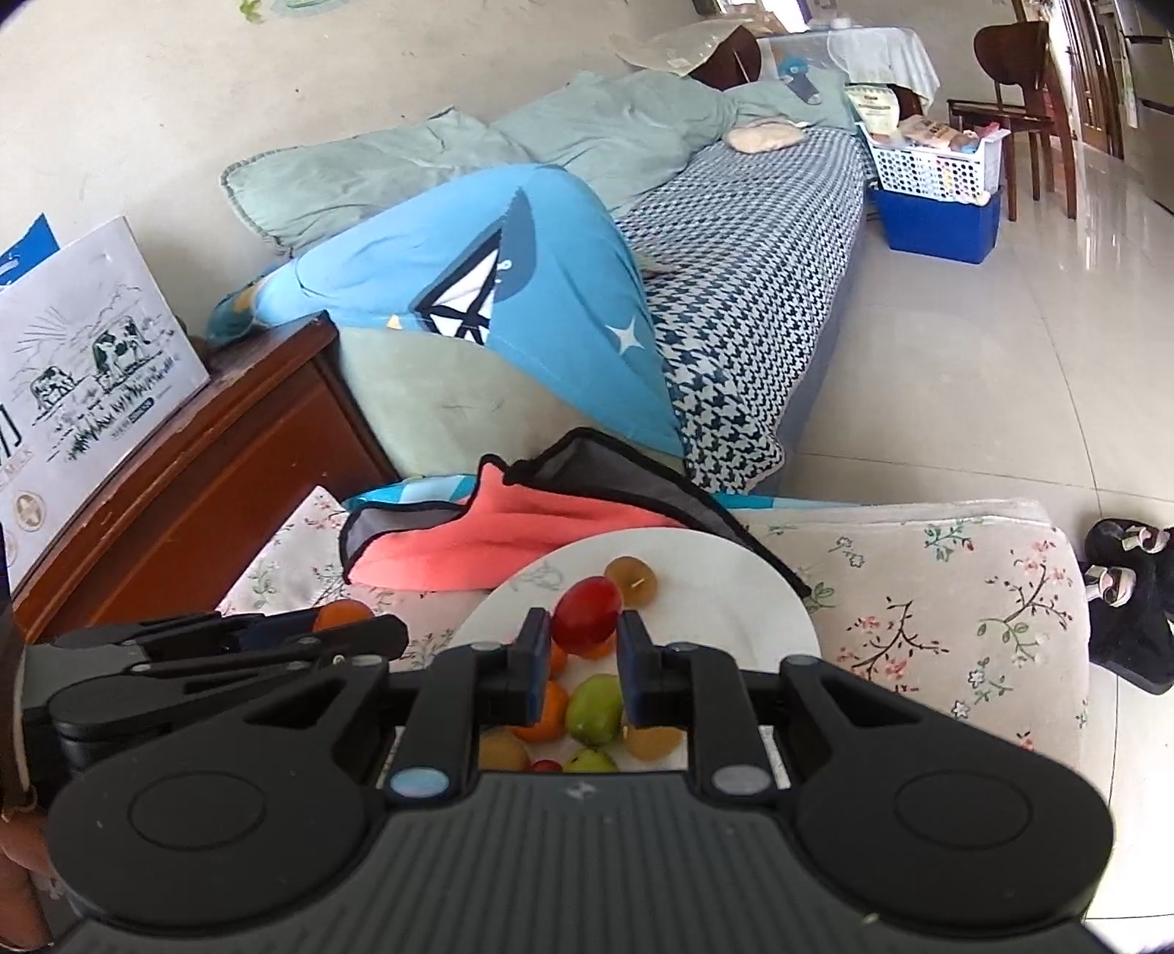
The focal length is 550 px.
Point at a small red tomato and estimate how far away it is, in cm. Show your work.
Position in the image: (588, 607)
Endpoints: (560, 646), (614, 583)
Apparent size = sqrt((614 - 560)**2 + (646 - 583)**2) = 83 px
Actual size ~ 2.2 cm
Distance = focal length * actual size / apparent size = 550 * 2.2 / 83 = 14.6 cm
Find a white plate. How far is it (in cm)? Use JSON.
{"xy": [719, 594], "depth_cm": 27.3}
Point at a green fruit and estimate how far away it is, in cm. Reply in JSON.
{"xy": [596, 704], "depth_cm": 23.1}
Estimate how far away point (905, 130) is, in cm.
103.0
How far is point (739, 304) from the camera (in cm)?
53.6
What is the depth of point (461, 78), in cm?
96.6
